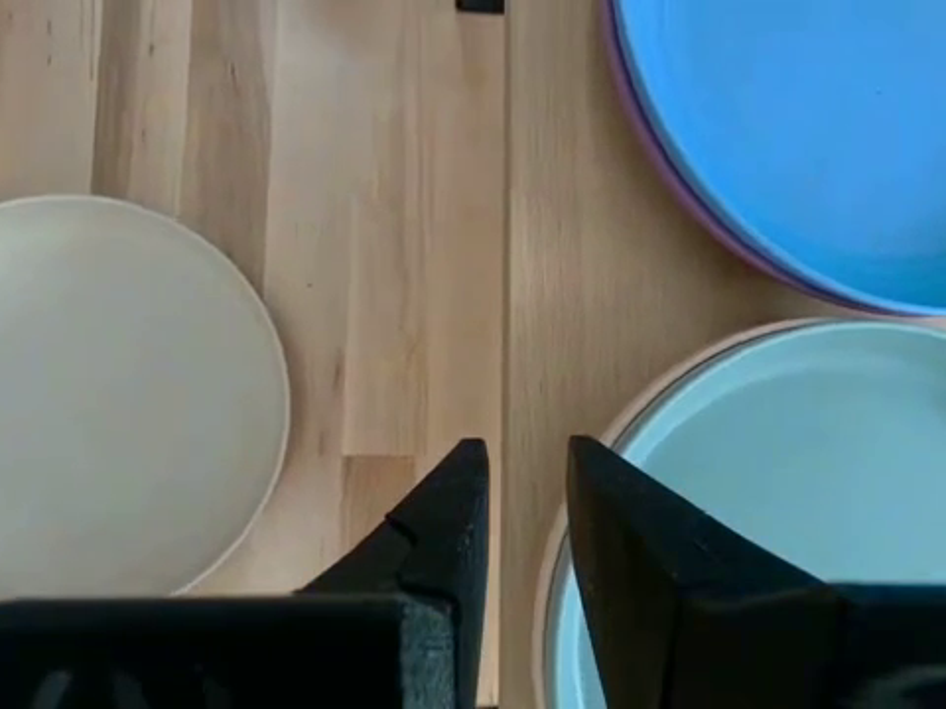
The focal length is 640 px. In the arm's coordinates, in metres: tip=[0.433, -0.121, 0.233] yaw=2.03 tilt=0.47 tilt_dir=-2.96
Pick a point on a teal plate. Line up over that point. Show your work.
Teal plate: at (812, 515)
Spot straight below the gripper: (429, 433)
Error right in the image ≈ 0.108 m
Error up in the image ≈ -0.022 m
Image right, in the arm's axes = (cos(yaw), sin(yaw)) = (cos(2.03), sin(2.03)) = (-0.443, 0.896)
Image up, in the arm's axes = (-sin(yaw), cos(yaw)) = (-0.896, -0.443)
Move = error right · image right + error up · image up = 0.108 · (-0.443, 0.896) + (-0.022) · (-0.896, -0.443) = (-0.028, 0.107) m
Target = tip + move = (0.433, -0.121) + (-0.028, 0.107) = (0.405, -0.014) m
Distance to move = √((-0.028)² + 0.107²) = 0.111 m
Lined up to begin with (within 0.02 m)? 0.111 ≥ 0.02, so no
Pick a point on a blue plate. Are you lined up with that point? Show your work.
Blue plate: at (852, 136)
Spot straight below the gripper: (429, 433)
Error right in the image ≈ 0.127 m
Error up in the image ≈ 0.101 m
Image right, in the arm's axes = (cos(yaw), sin(yaw)) = (cos(2.03), sin(2.03)) = (-0.443, 0.896)
Image up, in the arm's axes = (-sin(yaw), cos(yaw)) = (-0.896, -0.443)
Move = error right · image right + error up · image up = 0.127 · (-0.443, 0.896) + 0.101 · (-0.896, -0.443) = (-0.147, 0.069) m
Target = tip + move = (0.433, -0.121) + (-0.147, 0.069) = (0.286, -0.052) m
Distance to move = √((-0.147)² + 0.069²) = 0.162 m
Lined up (within 0.02 m)? 0.162 ≥ 0.02, so no
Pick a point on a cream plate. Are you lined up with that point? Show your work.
Cream plate: at (52, 402)
Spot straight below the gripper: (429, 433)
Error right in the image ≈ -0.187 m
Error up in the image ≈ 0.015 m
Image right, in the arm's axes = (cos(yaw), sin(yaw)) = (cos(2.03), sin(2.03)) = (-0.443, 0.896)
Image up, in the arm's axes = (-sin(yaw), cos(yaw)) = (-0.896, -0.443)
Move = error right · image right + error up · image up = -0.187 · (-0.443, 0.896) + 0.015 · (-0.896, -0.443) = (0.069, -0.174) m
Target = tip + move = (0.433, -0.121) + (0.069, -0.174) = (0.502, -0.295) m
Distance to move = √(0.069² + (-0.174)²) = 0.187 m
Lined up (within 0.02 m)? 0.187 ≥ 0.02, so no
